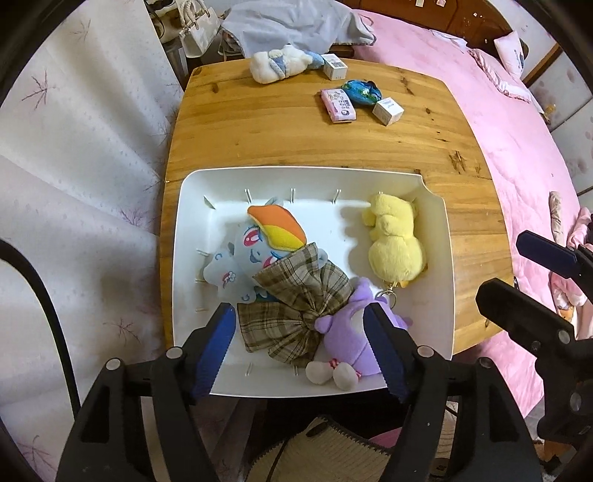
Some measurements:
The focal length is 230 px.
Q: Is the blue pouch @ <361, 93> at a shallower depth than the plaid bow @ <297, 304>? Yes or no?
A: no
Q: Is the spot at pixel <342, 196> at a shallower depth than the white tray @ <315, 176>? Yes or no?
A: no
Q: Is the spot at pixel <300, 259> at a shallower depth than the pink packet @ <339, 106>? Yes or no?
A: yes
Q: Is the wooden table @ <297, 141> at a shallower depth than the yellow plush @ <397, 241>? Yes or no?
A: no
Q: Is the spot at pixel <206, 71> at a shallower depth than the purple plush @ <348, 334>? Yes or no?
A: no
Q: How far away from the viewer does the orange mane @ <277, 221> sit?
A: 23.1 cm from the camera.
